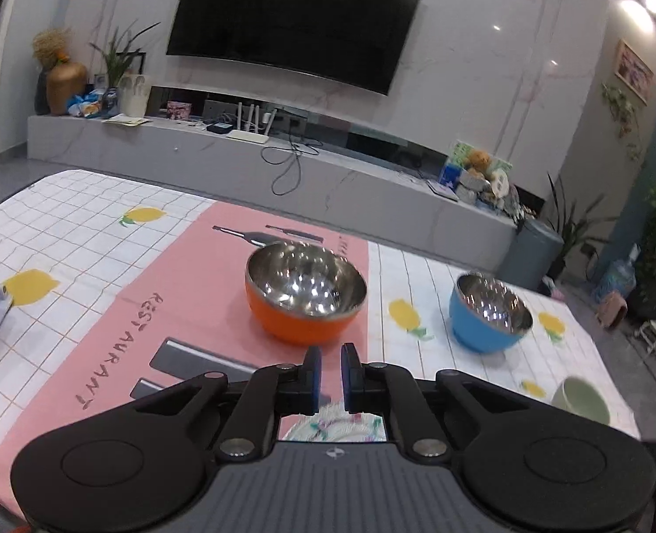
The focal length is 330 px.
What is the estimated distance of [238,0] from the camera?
3.958ft

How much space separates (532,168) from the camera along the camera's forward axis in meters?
1.647

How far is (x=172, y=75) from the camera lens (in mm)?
1500

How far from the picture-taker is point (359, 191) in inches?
61.11

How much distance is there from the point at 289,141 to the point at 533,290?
1524 mm

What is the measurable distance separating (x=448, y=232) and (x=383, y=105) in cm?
75.2

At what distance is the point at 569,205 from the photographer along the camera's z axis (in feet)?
5.635

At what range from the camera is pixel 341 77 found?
55.93 inches

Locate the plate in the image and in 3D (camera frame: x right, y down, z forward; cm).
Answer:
(333, 426), at (0.4, 13.3, 25.2)

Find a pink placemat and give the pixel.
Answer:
(192, 287)

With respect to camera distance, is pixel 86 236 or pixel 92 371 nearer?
pixel 92 371

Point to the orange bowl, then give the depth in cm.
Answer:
[304,287], 37.3 cm

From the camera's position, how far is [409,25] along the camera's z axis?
4.102 feet

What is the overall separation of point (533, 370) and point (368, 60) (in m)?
1.508

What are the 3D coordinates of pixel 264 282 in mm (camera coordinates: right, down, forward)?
(-68, 17, 348)

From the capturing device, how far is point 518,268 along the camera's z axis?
59.44 inches

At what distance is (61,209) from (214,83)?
4.709 feet

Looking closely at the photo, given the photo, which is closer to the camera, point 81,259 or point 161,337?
point 161,337

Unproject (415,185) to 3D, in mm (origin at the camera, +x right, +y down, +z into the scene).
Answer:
(442, -413, 1594)

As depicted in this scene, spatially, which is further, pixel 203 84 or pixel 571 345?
pixel 203 84

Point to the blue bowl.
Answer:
(487, 309)
